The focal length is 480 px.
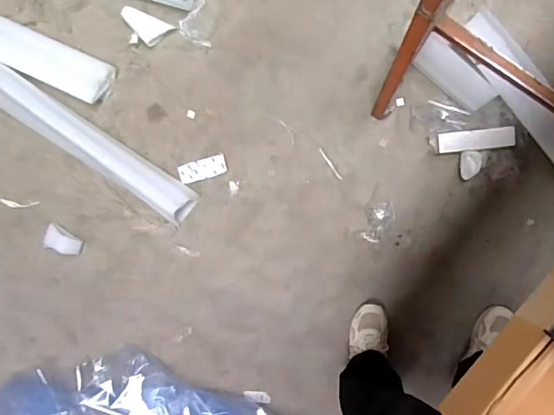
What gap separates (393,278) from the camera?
4.068ft

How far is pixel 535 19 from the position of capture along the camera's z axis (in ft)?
3.897

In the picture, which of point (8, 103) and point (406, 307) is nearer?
point (406, 307)

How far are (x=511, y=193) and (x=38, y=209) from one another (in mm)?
1253

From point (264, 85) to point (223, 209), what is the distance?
1.095 ft

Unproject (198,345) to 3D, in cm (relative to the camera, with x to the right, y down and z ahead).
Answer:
(-20.4, 37.5, 129.1)

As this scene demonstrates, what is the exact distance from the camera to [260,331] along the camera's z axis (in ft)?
3.988

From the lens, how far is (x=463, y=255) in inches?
48.05

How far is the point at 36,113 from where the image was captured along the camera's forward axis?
133.4cm

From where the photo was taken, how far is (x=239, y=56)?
4.188 feet

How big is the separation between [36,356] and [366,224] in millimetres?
982

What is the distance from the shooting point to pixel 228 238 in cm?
130.4

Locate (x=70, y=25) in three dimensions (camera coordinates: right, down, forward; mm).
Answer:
(-522, -463, 1380)

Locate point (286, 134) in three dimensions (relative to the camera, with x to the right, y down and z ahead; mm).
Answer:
(32, -184, 1277)

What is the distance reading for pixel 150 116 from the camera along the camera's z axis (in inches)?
53.03

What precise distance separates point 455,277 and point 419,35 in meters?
0.656

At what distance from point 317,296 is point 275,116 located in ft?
1.574

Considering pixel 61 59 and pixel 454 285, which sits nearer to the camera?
pixel 454 285

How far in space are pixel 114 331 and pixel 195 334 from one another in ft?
0.702

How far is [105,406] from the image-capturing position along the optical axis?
1300 mm

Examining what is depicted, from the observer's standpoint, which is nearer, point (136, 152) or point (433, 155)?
point (433, 155)
